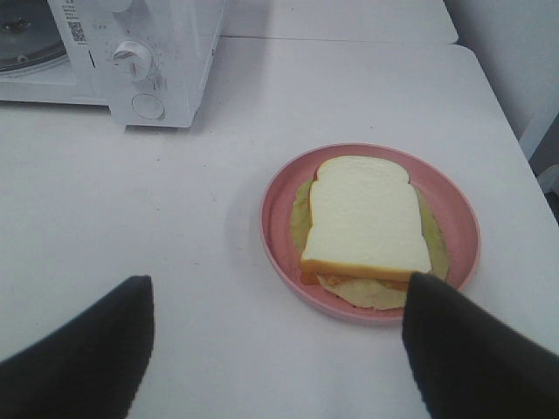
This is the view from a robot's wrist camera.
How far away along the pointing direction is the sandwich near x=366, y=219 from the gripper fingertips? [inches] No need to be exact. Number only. 10
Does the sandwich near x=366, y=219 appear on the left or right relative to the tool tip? right
